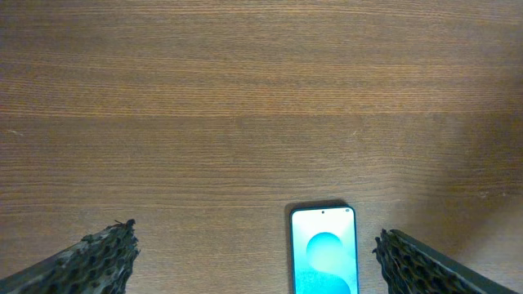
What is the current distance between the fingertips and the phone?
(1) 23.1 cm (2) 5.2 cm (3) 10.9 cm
(1)
